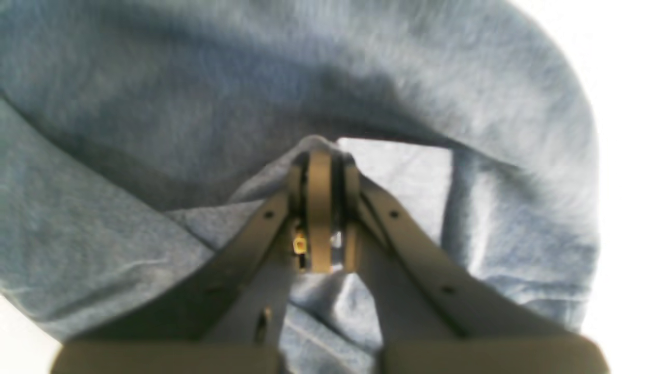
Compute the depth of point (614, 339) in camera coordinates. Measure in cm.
18.2 centimetres
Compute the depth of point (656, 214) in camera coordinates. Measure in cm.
17.6 centimetres
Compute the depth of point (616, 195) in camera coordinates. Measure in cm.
17.3 centimetres
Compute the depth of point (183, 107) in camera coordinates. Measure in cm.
15.2 centimetres
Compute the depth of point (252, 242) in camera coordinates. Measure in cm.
8.8 centimetres
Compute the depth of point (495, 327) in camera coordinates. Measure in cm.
5.9 centimetres
